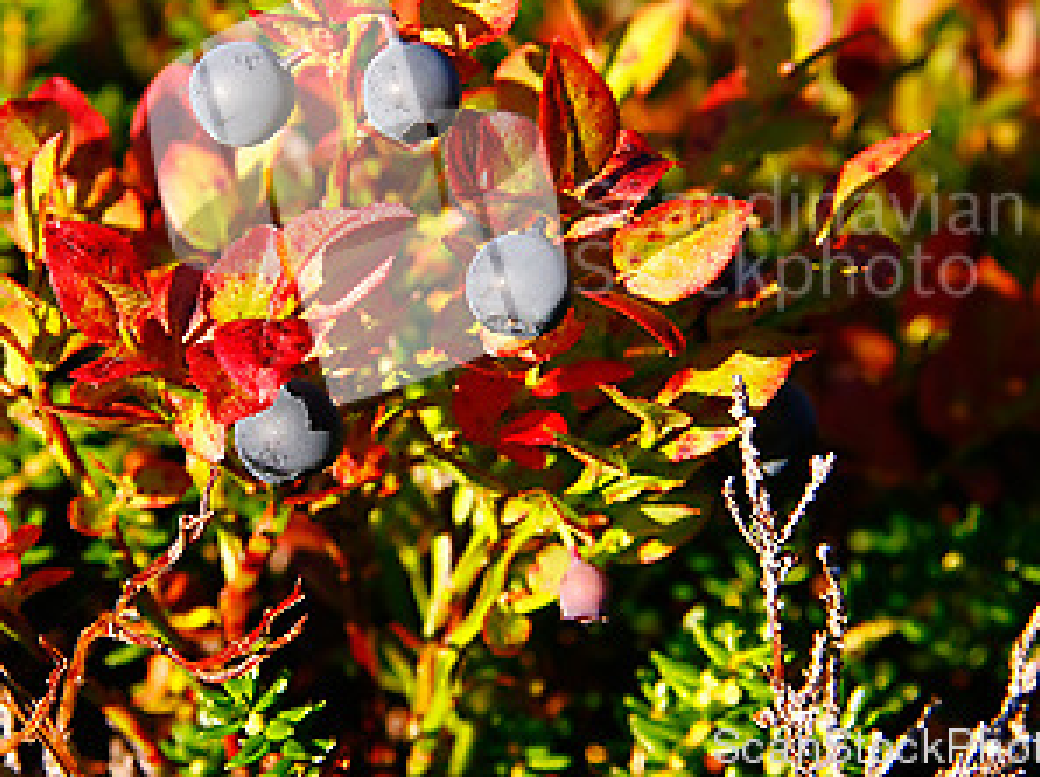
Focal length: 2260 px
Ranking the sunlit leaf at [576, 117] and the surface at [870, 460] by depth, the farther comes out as the surface at [870, 460].
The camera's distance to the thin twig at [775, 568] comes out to 16.5 centimeters.
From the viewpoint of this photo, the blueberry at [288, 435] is 16.0 centimeters away.
